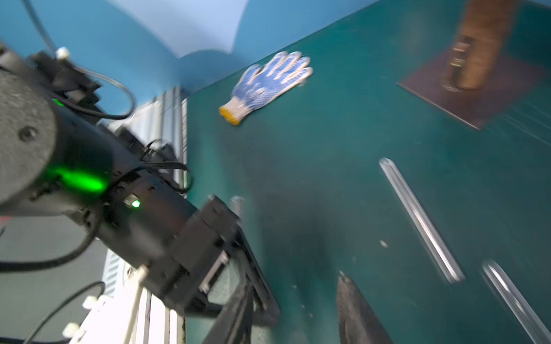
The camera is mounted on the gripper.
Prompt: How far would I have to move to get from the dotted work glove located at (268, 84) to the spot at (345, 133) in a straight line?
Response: Approximately 0.228 m.

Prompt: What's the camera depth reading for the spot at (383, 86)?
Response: Approximately 0.403 m.

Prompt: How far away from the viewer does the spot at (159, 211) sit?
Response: Approximately 0.179 m.

